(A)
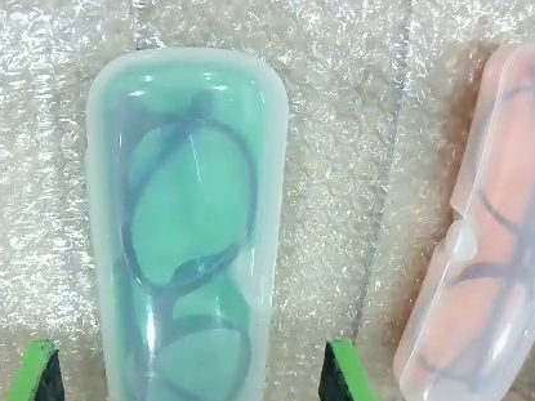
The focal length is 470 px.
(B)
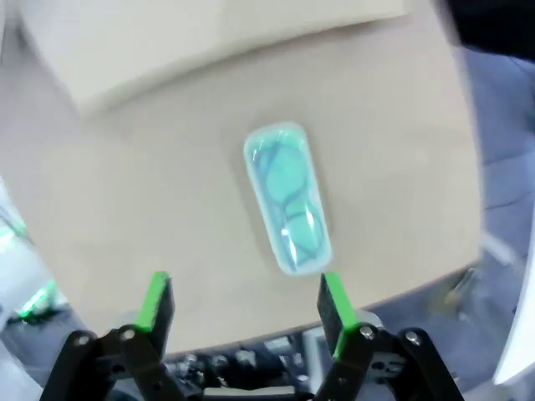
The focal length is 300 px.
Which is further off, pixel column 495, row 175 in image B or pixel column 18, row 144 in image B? Pixel column 495, row 175 in image B
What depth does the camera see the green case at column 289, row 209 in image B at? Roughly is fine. 30 cm
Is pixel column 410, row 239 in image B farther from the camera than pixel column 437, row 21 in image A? Yes
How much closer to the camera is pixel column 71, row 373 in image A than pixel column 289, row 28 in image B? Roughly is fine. 4 cm
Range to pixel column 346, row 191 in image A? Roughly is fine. 18 cm
